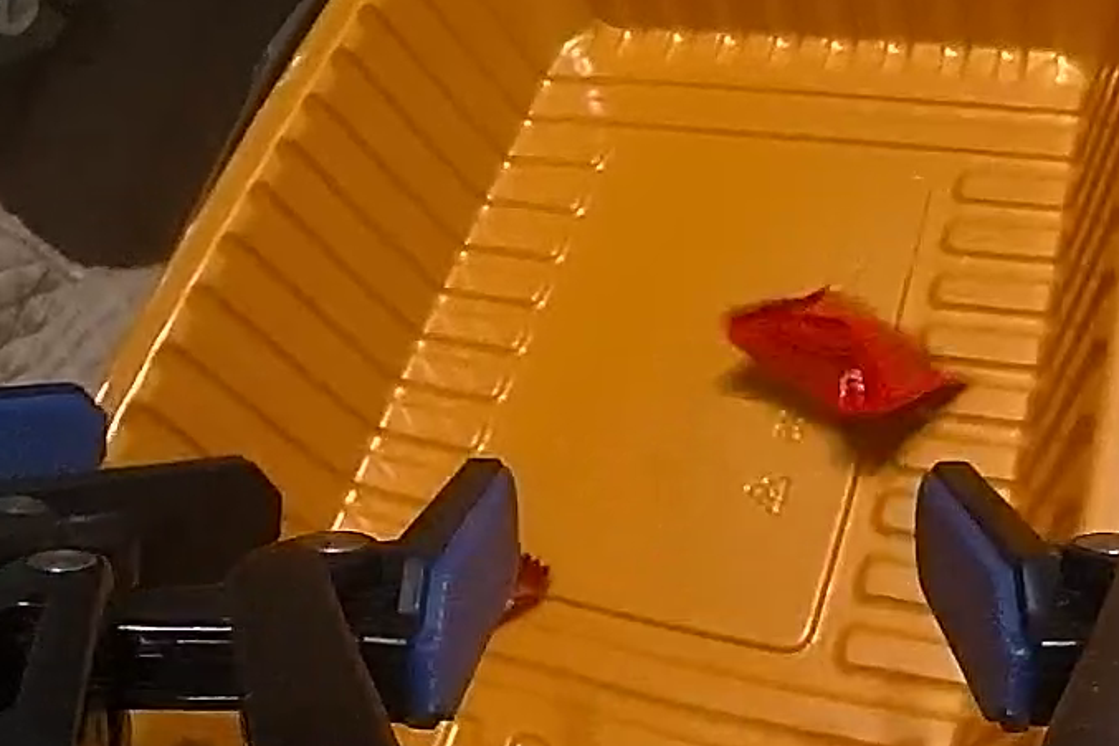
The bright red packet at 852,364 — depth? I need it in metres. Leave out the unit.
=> 0.264
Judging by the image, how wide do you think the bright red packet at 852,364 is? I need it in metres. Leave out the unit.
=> 0.024
